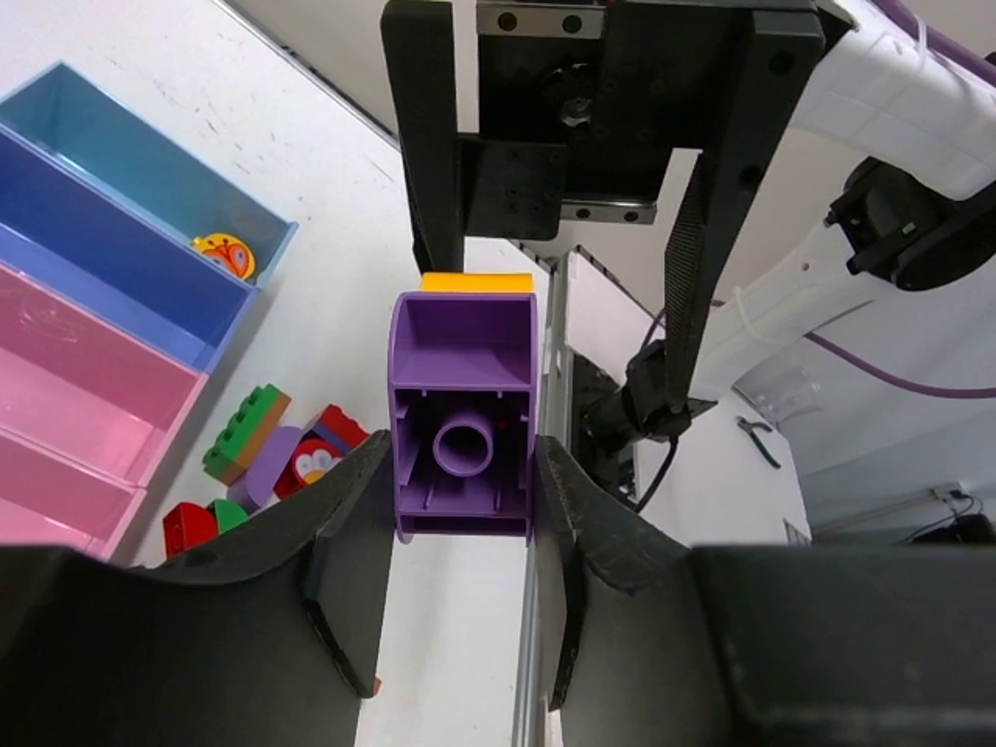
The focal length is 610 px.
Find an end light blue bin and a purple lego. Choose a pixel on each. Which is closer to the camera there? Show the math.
End light blue bin: at (59, 112), depth ≈ 39.4 cm
Purple lego: at (461, 361), depth ≈ 13.9 cm
Compare the depths: 13.9 < 39.4
Closer: purple lego
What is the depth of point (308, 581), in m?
0.076
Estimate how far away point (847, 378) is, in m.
1.099
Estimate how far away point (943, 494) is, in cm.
238.7
